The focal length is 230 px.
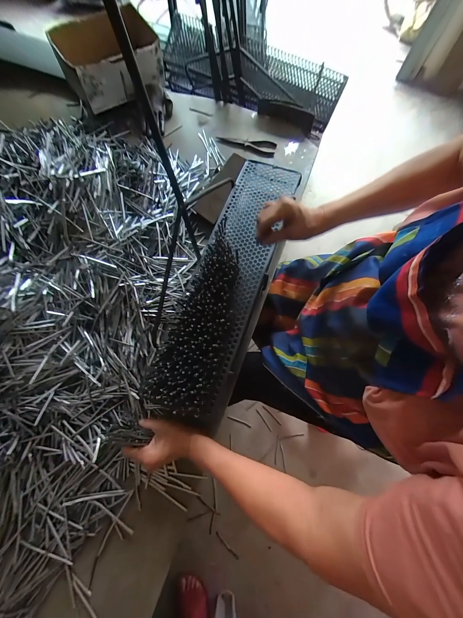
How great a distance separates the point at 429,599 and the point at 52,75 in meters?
1.35

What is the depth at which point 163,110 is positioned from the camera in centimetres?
74.0

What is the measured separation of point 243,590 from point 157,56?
1712 mm

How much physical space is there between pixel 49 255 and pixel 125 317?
235 mm

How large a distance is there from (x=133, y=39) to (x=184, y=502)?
133.8cm

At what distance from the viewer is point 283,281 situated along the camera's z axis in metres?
0.56

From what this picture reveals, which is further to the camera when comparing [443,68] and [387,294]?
[443,68]

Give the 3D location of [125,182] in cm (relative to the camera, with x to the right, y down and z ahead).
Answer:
(-27.5, -32.9, 58.9)

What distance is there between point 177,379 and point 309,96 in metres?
1.00

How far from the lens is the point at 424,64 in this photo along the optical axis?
1.61 meters

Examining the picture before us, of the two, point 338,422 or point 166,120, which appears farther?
point 166,120

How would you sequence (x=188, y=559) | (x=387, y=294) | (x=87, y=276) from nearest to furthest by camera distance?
(x=387, y=294) → (x=87, y=276) → (x=188, y=559)

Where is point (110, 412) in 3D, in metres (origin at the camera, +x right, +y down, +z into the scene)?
(-0.246, 0.210, 0.460)

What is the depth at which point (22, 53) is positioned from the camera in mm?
699

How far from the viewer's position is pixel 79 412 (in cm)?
44.9

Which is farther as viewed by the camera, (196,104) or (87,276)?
(196,104)

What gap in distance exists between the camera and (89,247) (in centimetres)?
52.5

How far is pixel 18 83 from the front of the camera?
763 millimetres

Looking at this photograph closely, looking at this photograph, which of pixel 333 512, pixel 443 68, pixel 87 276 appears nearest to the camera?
pixel 333 512

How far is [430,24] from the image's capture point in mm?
1526

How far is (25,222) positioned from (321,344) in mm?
717

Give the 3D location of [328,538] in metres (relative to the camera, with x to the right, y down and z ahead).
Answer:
(0.109, 0.257, 0.254)

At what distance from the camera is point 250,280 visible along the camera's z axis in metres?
0.48
